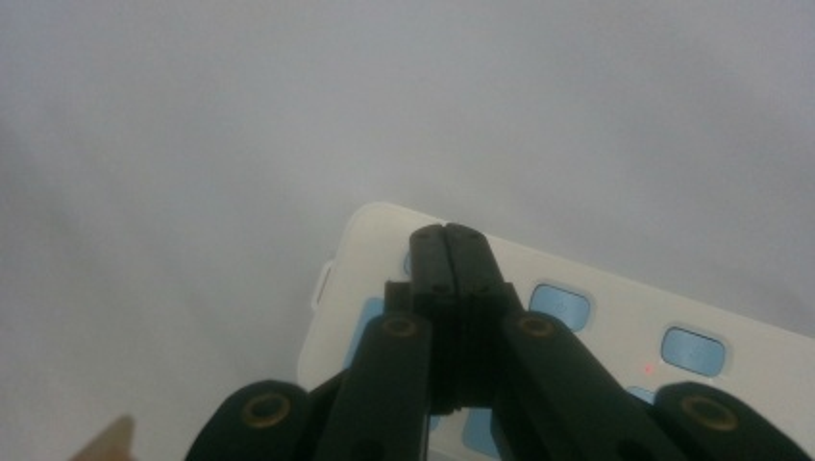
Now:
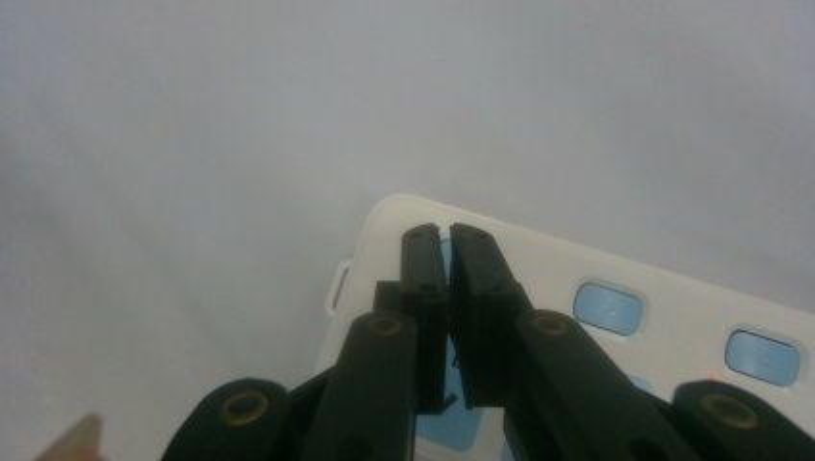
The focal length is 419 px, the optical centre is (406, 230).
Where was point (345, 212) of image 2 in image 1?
[329, 217]
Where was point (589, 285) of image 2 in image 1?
[543, 286]
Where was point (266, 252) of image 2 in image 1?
[256, 253]
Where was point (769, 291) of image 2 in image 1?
[712, 294]
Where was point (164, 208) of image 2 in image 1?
[162, 210]
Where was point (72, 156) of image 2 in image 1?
[76, 161]
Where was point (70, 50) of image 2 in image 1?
[76, 63]
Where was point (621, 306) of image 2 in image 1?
[572, 305]
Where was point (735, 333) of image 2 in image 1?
[670, 329]
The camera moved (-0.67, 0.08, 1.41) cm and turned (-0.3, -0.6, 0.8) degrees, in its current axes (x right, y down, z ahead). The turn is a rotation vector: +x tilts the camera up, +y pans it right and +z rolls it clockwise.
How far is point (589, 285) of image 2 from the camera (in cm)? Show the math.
Match in image 1: (543, 286)
Lens distortion: small
Corrected for the turn = (543, 286) rotated by (0.3, 0.6, -0.8) degrees = (549, 282)
Shift in x = 549 − 589 = -40 px
Pixels from centre = 549 − 406 = 143 px
Depth = (focal length × move right − pixels from centre × move ahead) / shift = (419 × (-0.67) − 143 × 1.41) / (-40) = (-280.73 − 201.63) / (-40) = -482.36 / (-40) = 12.1 cm
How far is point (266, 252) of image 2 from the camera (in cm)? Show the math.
Match in image 1: (256, 253)
Lens distortion: small
Corrected for the turn = (256, 253) rotated by (0.3, 0.6, -0.8) degrees = (261, 253)
Shift in x = 261 − 266 = -5 px, too small to triangulate
Estimated depth ≈ 15.9 cm
